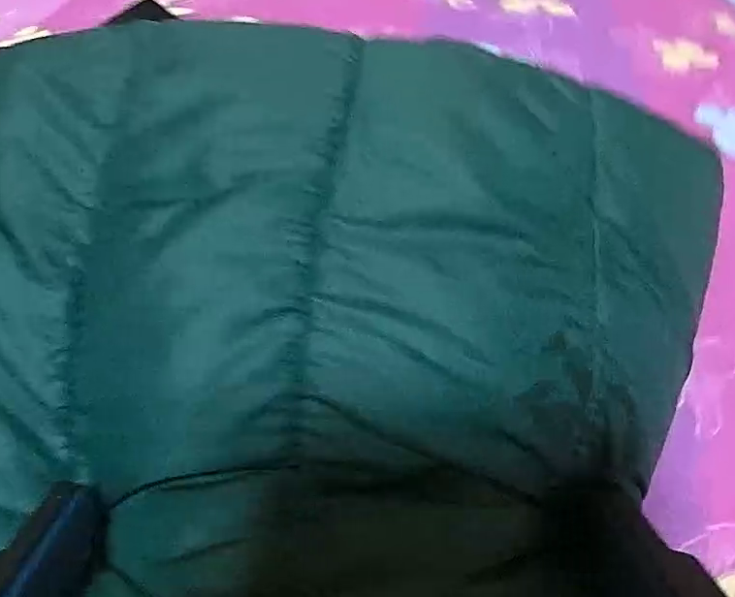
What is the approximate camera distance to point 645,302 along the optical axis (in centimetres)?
11.2

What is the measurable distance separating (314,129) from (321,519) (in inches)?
2.85

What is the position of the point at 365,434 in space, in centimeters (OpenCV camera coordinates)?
(0.0, 2.2, 9.4)

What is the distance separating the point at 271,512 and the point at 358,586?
1.8cm

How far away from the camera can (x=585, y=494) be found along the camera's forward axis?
0.095 meters

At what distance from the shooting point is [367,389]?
9.6cm

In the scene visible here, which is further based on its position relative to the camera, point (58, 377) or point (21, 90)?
point (21, 90)

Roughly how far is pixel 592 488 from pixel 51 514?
92 mm

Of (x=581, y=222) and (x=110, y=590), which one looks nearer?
(x=110, y=590)

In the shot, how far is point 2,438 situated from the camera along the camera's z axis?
0.305 ft

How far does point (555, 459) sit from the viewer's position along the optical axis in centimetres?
9.9

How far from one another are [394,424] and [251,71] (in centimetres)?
8.0

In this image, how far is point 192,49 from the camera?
0.412 feet

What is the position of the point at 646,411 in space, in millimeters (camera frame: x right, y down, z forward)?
(55, 21, 107)

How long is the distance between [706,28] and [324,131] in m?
0.316

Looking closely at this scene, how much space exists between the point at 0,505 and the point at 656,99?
284 mm

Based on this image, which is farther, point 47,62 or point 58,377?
point 47,62

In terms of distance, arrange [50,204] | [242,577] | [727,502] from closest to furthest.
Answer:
1. [242,577]
2. [50,204]
3. [727,502]

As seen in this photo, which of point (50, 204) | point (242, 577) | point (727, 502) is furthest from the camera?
point (727, 502)

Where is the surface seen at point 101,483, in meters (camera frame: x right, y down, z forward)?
(-0.047, 0.032, 0.094)

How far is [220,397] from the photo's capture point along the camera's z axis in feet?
0.311

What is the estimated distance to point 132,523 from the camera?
0.091 metres

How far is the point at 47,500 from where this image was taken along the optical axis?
8.5 centimetres
